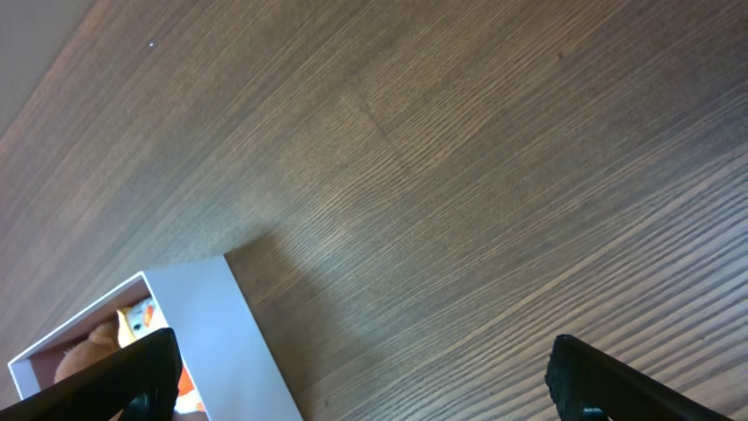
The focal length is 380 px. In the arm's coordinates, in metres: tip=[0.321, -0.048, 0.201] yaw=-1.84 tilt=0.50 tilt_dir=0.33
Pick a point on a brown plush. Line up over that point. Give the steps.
Brown plush: at (99, 345)
Where the gripper would land: (452, 249)
Gap right in the picture ≈ -0.311 m
Gap up in the picture ≈ -0.096 m
Picture right, in the arm's axes = (cos(yaw), sin(yaw)) = (cos(-1.84), sin(-1.84)) = (-0.266, -0.964)
Picture up, in the arm's axes = (-sin(yaw), cos(yaw)) = (0.964, -0.266)
Move = gap right * picture right + gap up * picture up = -0.311 * (-0.266, -0.964) + (-0.096) * (0.964, -0.266) = (-0.010, 0.325) m
Target = tip + move = (0.321, -0.048) + (-0.010, 0.325) = (0.311, 0.277) m
Distance to move = sqrt((-0.010)^2 + 0.325^2) = 0.325 m
Lined up before the move (within 0.02 m)? 0.325 >= 0.02, so no
